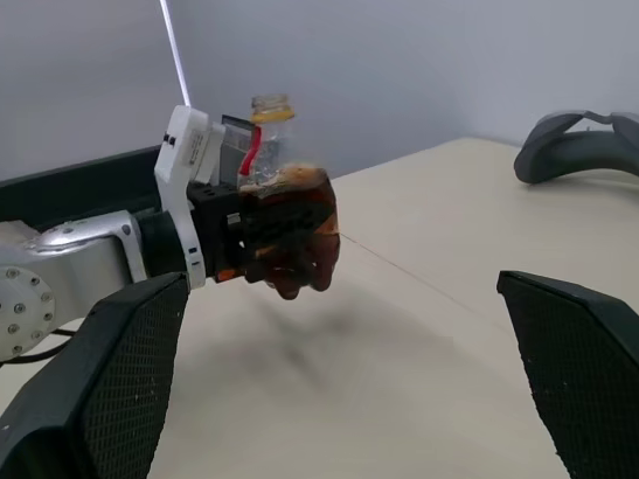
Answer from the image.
Depth to pixel (x=172, y=230), please. (Unit: centimeters) Format: JSON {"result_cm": 27.5}
Work out how far pixel (x=46, y=310) is from the camera's viewpoint. (Unit: centimeters) Format: JSON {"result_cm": 23.8}
Please estimate how far the yellow cap located at (x=271, y=110) lies from pixel (x=146, y=302). (Unit: centimeters) Format: JSON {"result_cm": 25.1}
For this image, is the dark brown drink located at (x=286, y=185) less than 20 centimeters away from the camera? Format: JSON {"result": false}
Let me check the distance from the dark brown drink located at (x=286, y=185) to pixel (x=627, y=110). (Unit: centimeters) Format: JSON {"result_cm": 50.7}
the depth at the yellow cap located at (x=271, y=110) (centimeters)? Format: JSON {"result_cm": 30.8}
